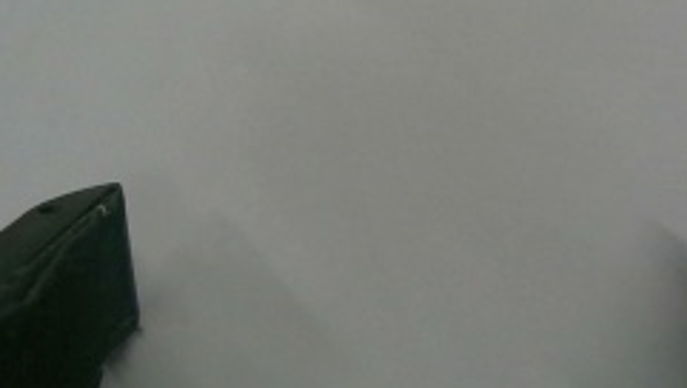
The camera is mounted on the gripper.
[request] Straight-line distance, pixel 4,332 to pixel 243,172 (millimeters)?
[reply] 68mm
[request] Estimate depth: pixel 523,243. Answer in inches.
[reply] 4.8in
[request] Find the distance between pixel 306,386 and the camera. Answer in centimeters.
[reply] 11.3cm
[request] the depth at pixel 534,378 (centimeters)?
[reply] 11.2cm
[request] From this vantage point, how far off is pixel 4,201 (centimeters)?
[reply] 12.7cm
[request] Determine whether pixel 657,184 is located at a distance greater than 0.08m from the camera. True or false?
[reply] true
